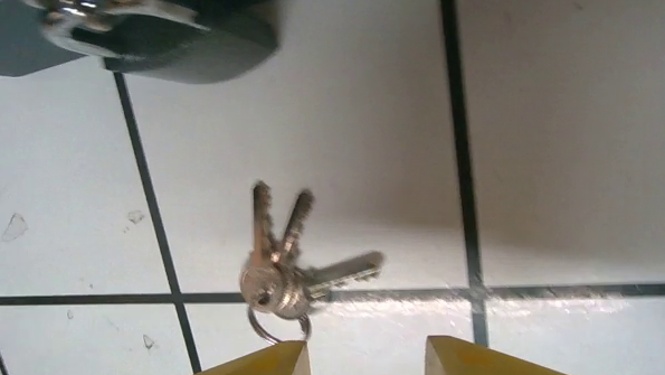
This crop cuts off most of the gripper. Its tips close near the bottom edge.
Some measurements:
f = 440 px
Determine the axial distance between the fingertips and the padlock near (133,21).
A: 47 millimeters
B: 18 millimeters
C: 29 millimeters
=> C
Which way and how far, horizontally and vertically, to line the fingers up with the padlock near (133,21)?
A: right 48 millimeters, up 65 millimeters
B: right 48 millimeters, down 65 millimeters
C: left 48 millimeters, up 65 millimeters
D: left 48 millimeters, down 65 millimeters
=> C
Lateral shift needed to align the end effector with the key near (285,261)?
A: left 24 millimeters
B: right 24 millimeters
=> A
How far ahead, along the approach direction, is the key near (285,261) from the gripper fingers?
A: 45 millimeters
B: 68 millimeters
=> A
